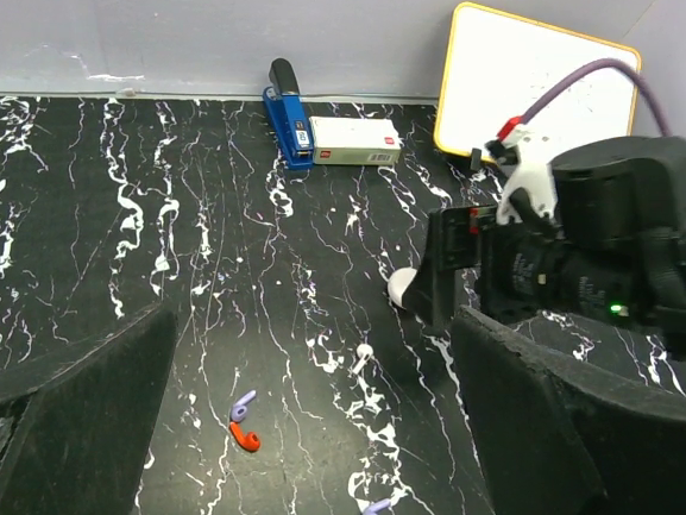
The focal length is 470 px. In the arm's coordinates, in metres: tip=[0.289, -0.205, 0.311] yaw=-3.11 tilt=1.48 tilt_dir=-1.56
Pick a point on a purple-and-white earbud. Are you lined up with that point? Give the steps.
Purple-and-white earbud: at (239, 410)
Where the gripper would land if lowered straight down: (231, 472)
Offset right in the image: about 0.001 m
Offset up in the image: about 0.049 m
Image right, in the arm's axes = (cos(yaw), sin(yaw)) = (cos(-3.11), sin(-3.11)) = (-1.000, -0.032)
Image up, in the arm's axes = (-sin(yaw), cos(yaw)) = (0.032, -1.000)
Move = offset right * image right + offset up * image up = 0.001 * (-1.000, -0.032) + 0.049 * (0.032, -1.000) = (0.001, -0.049) m
New position = tip + move = (0.289, -0.205) + (0.001, -0.049) = (0.290, -0.254) m
Distance to move = sqrt(0.001^2 + (-0.049)^2) = 0.049 m
Lined up (within 0.02 m)? 0.049 >= 0.02, so no
